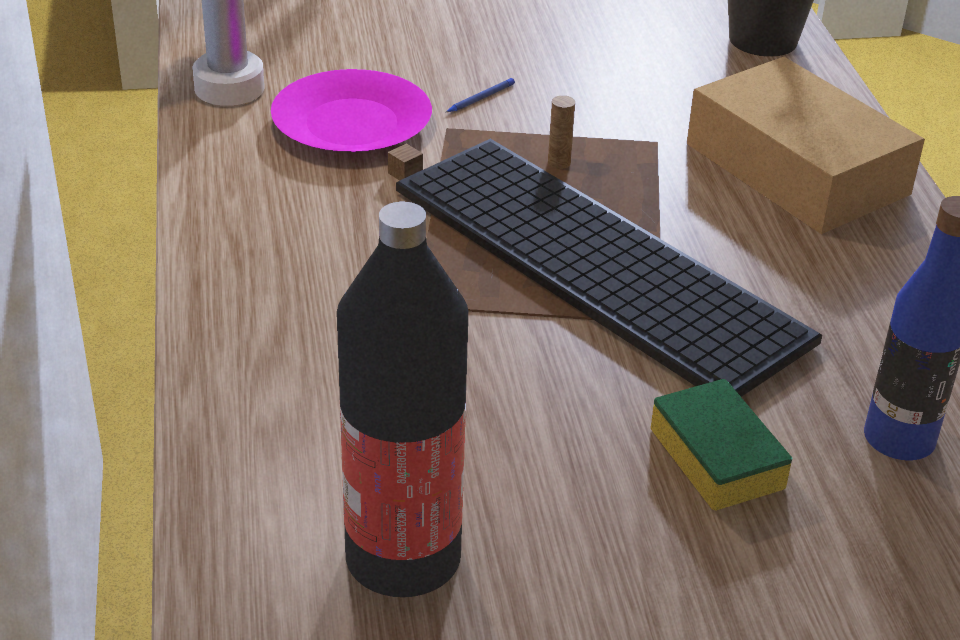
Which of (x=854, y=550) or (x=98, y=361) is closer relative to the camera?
(x=854, y=550)

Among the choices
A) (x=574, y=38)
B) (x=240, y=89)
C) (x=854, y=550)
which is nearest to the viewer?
(x=854, y=550)

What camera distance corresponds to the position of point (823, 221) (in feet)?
4.96

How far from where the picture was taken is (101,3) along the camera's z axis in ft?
12.63

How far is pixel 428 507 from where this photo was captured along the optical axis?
108.4 centimetres

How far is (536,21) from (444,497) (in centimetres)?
91.7

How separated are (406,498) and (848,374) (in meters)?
0.47

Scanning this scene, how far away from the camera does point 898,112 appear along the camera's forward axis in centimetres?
354.0

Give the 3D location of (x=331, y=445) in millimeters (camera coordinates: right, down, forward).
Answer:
(-122, 103, 1262)

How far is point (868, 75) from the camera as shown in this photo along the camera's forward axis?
3.67 meters

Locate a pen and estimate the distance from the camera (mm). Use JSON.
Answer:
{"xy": [481, 95], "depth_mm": 1704}

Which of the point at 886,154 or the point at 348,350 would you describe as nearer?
the point at 348,350

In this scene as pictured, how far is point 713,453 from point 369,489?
29.8 cm

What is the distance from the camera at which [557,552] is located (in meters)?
1.18

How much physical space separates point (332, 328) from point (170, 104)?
0.44 metres

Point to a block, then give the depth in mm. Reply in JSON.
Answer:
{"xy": [404, 162], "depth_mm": 1556}

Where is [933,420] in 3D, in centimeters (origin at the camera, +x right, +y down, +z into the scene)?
(36.7, 8.1, 124.4)

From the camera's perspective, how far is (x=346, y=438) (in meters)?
1.07

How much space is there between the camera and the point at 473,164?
5.142 ft
